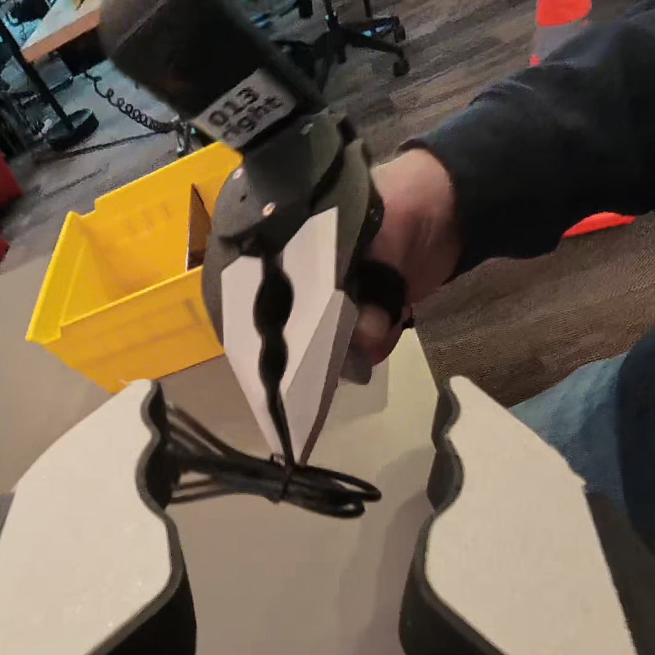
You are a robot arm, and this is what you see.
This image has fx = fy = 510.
Prompt: Tell me the distance from the viewpoint to the surface at column 214, row 124. In inches, please.
Response: 9.7 in

Prompt: Does the gap between the lens and the surface at column 639, row 428 exceed 30 in? Yes or no?
Response: No

Prompt: What depth would a depth sensor at the camera report for the surface at column 386, row 371 (inches)?
Response: 16.2 in

Prompt: Hey, which is nearer the camera, the surface at column 424, row 233 or the surface at column 528, row 312?
Response: The surface at column 424, row 233

Prompt: Estimate the distance between the camera and the surface at column 196, row 18. In inches, please.
Response: 7.9 in

Prompt: distance from camera to the surface at column 449, row 419 (inches)?
Response: 4.2 in

Prompt: How far off is the surface at column 196, row 18 from the surface at column 214, row 124 (inches)?
Response: 1.9 in

